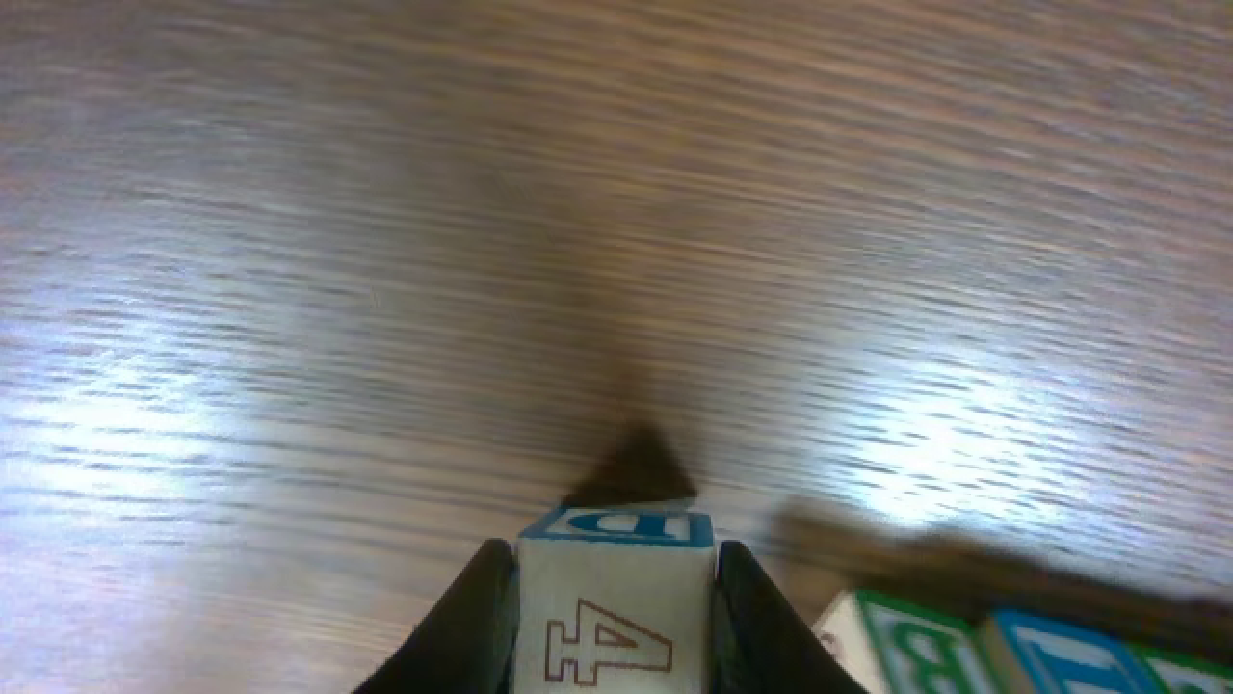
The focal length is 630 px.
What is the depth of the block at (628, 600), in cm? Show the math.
Real size ≈ 2.5 cm
Edge pixels: (521, 600), (709, 600)
Size in the image = 709 - 521 = 188 px
Distance = focal length · real size / size in the image = 630 · 2.5 / 188 = 8.4 cm
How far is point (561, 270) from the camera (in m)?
0.098
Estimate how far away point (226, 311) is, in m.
0.104
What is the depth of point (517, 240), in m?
0.096
